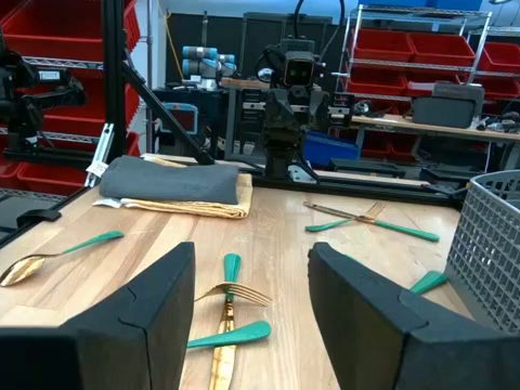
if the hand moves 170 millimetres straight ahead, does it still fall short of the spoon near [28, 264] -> yes
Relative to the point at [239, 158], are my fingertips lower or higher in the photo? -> lower
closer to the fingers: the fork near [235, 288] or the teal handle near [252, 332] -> the teal handle
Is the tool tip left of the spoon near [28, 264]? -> no
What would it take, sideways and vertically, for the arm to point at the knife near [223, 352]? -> 5 millimetres left, then 184 millimetres down
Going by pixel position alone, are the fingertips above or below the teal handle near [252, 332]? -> above
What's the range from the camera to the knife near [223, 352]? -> 311 millimetres
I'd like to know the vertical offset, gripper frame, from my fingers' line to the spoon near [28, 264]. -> 164 millimetres down
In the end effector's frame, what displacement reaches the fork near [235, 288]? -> 9 millimetres right, then 174 millimetres down, then 227 millimetres forward
